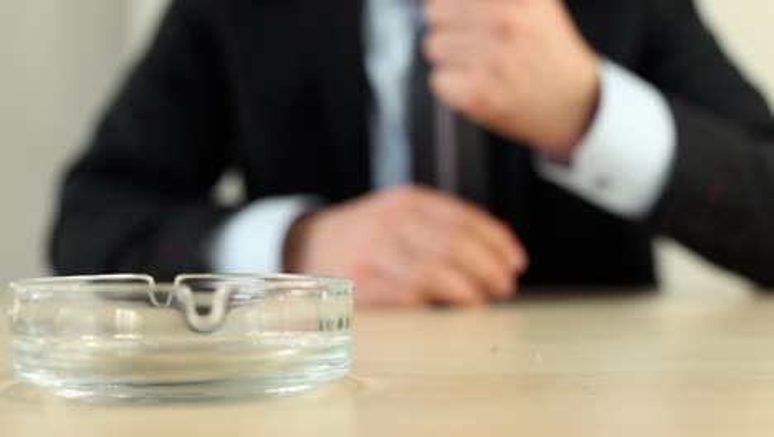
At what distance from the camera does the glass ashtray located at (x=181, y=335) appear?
around 492 mm

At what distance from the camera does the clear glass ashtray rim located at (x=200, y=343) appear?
around 487 mm

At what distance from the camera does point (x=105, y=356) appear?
around 482 mm

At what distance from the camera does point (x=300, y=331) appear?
around 491 mm

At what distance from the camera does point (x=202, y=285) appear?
around 508 mm

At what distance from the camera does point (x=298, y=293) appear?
around 495 mm

